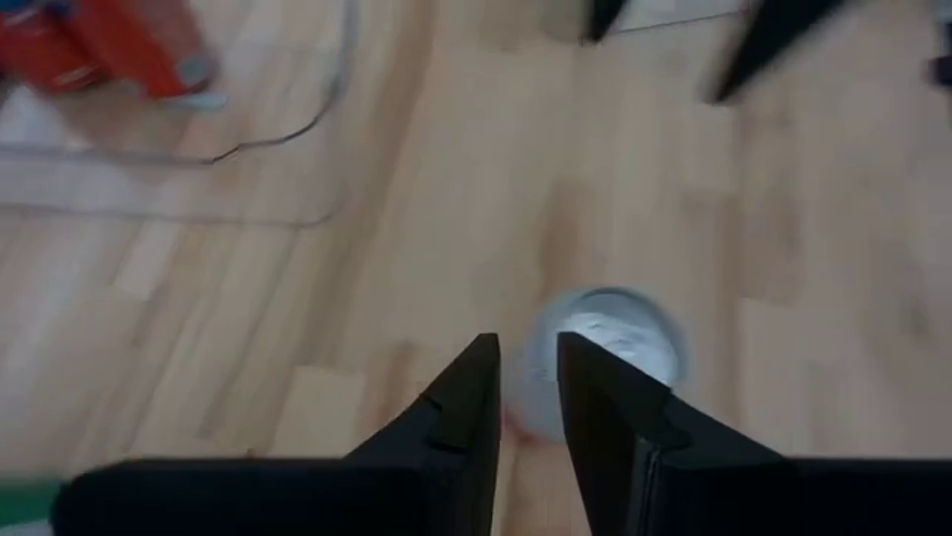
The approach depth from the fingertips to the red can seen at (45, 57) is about 0.218 m.
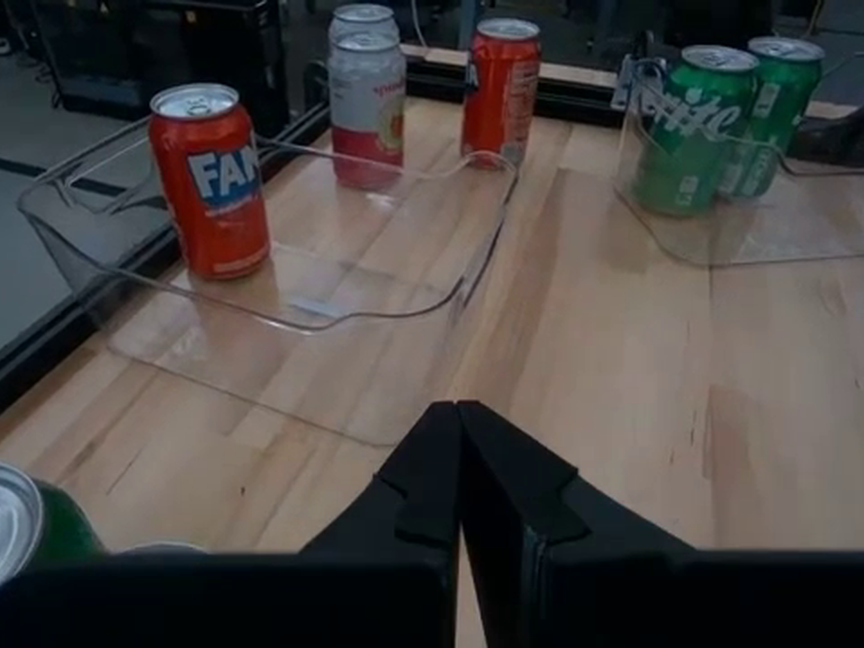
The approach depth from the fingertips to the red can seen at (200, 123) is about 0.273 m.
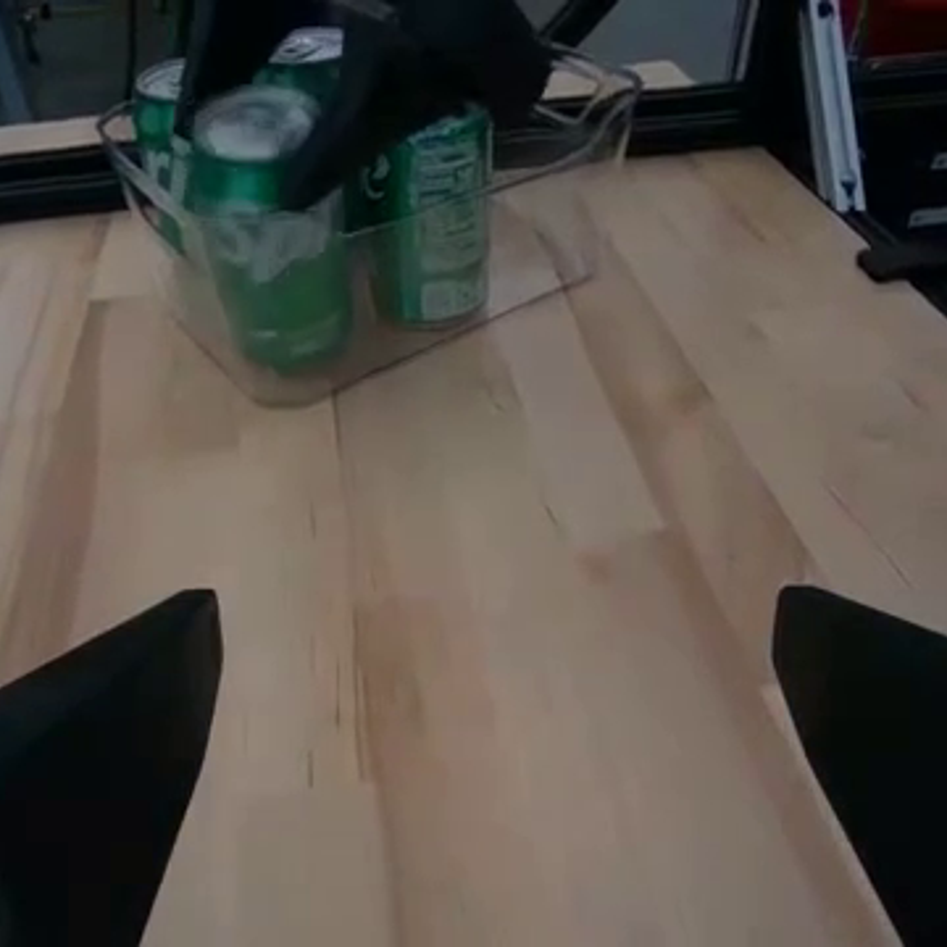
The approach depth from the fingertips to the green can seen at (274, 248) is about 0.271 m.
